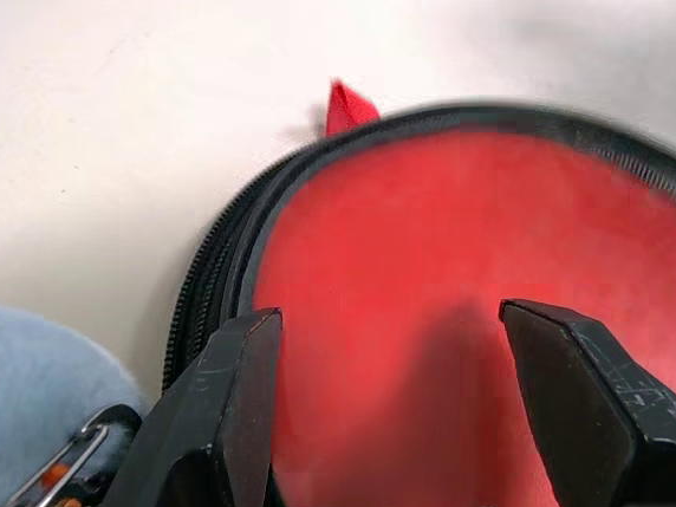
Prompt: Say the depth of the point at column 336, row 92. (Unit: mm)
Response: 172 mm.

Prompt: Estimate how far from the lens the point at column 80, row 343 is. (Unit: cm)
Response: 10.5 cm.

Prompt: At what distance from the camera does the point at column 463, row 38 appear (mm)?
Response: 208 mm.

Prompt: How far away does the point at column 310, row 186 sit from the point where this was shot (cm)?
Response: 13.0 cm.

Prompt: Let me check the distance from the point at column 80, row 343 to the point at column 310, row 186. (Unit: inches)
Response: 2.7 in.

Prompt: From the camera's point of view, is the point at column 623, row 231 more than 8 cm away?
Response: Yes.

